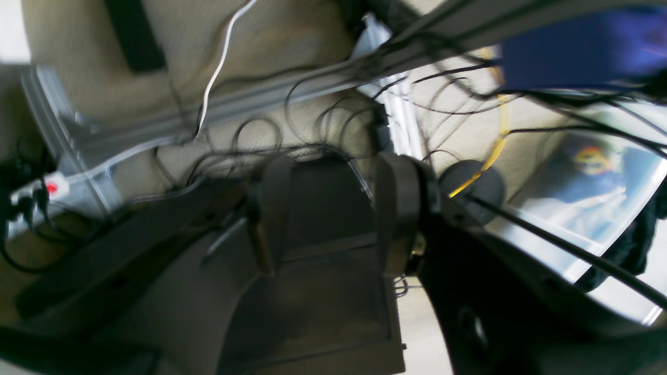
> Guess how far pixel [227, 54] is from the lens. Use m. Round it.
Close to 0.59m.
> Given 0.55m, is pixel [233, 167] nearer the camera than that? True or false?
false
> I need to know which of pixel [262, 232] and pixel [251, 302] is farther from the camera.
Looks like pixel [251, 302].
> Measure how far pixel [262, 232] and pixel [251, 302] are from each other. Use m. Round it.
Just about 0.27m.
> From where this photo was taken, how far away is pixel [434, 288], in m? Round it.
Close to 0.09m.
> Which object, pixel [362, 88] or pixel [284, 19], has more distance to the camera?
Pixel [362, 88] is the farther one.
